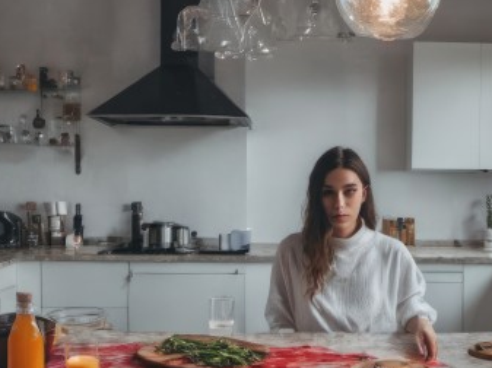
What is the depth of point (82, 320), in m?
1.63
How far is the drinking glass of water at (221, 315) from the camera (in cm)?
173.3
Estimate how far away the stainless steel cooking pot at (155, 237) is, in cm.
406.6
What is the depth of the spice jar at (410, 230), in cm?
436.7
